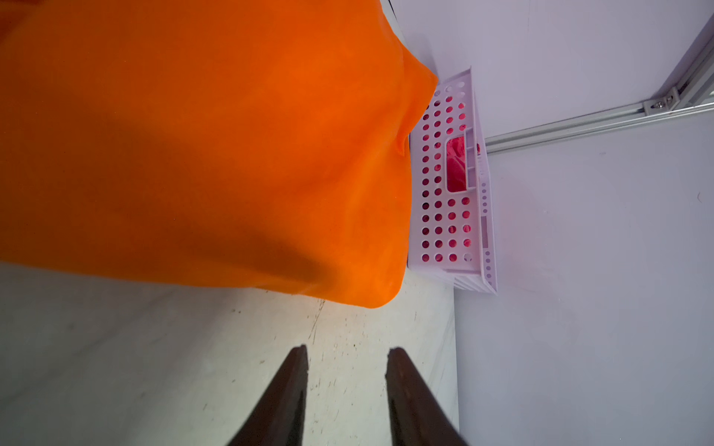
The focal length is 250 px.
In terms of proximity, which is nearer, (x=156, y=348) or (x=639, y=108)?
(x=156, y=348)

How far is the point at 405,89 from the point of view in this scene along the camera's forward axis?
186 millimetres

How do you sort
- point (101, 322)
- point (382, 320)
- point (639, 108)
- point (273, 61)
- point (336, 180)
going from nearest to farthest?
point (101, 322), point (273, 61), point (336, 180), point (382, 320), point (639, 108)

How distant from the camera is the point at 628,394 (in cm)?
40.3

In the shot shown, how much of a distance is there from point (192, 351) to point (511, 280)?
1.918ft

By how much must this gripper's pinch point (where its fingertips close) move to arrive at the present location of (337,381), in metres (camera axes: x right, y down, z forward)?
(-0.010, 0.053, 0.075)

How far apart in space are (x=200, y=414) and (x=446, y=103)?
35.6 cm

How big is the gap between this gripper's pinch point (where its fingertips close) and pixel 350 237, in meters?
0.050

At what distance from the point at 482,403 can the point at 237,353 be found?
0.574 meters

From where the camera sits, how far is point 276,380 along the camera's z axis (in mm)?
76

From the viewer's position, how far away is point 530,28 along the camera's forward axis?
1.104ft

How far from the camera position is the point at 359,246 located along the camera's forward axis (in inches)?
5.08

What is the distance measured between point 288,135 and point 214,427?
113mm

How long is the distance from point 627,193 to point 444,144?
423 mm

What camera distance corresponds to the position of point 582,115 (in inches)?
19.47

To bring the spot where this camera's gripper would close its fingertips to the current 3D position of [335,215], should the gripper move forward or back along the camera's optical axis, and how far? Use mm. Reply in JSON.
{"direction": "forward", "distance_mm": 19}

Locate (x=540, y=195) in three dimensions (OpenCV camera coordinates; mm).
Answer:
(400, -48, 529)

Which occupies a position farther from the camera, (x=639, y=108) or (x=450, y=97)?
(x=639, y=108)

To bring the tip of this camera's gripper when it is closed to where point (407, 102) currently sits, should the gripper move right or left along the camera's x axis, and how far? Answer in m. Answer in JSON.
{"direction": "right", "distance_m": 0.043}

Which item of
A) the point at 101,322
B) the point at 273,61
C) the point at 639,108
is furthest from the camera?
the point at 639,108

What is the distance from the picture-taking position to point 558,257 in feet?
1.610

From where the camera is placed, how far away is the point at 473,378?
20.25 inches

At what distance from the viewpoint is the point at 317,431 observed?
149 millimetres

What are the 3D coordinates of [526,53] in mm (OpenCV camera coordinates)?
(260, -232, 372)

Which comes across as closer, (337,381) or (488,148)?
(337,381)

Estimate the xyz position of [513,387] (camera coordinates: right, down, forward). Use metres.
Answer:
(0.311, 0.303, 0.480)

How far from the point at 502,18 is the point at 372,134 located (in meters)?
0.325
